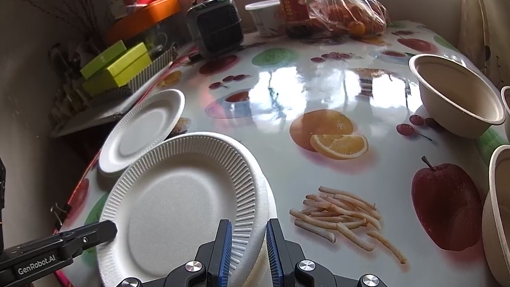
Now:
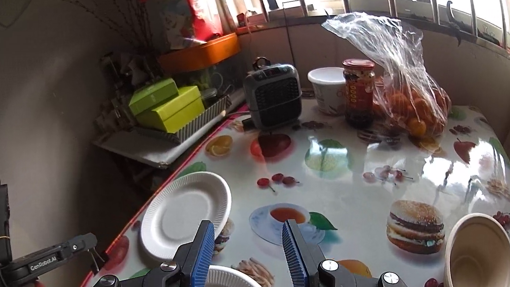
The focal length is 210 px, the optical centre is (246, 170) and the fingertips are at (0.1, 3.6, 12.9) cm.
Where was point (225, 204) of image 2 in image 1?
[178, 106]
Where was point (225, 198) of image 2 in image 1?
[179, 102]
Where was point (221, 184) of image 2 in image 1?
[175, 94]
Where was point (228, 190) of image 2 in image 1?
[181, 96]
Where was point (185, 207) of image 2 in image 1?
[141, 126]
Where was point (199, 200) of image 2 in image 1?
[155, 115]
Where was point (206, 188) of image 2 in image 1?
[161, 104]
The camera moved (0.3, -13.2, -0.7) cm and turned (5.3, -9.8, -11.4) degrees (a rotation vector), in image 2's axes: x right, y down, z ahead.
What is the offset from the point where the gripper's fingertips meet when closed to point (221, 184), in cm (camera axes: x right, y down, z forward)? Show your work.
In image 1: (175, 94)
Lens distortion: too large to triangulate
Depth by eye: about 33.7 cm
Right of the camera = (x - centre x) * depth / focal length = (221 - 246) * 33.7 / 210 = -4.0 cm
Down from the camera = (y - centre y) * depth / focal length = (184 - 170) * 33.7 / 210 = 2.2 cm
From the fingertips = (right, down, depth) - fingertips = (-4.0, 2.2, 33.7) - (0.1, 3.6, 12.9) = (-4.1, -1.4, 20.8) cm
Between the fingers? no
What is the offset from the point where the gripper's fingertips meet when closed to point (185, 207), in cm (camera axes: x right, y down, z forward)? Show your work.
In image 1: (141, 126)
Lens distortion: too large to triangulate
Depth by eye: about 34.4 cm
Right of the camera: about -10.4 cm
Down from the camera: about 6.3 cm
From the fingertips = (right, down, depth) - fingertips = (-10.4, 6.3, 34.4) - (0.1, 3.6, 12.9) = (-10.5, 2.7, 21.5) cm
Between the fingers? no
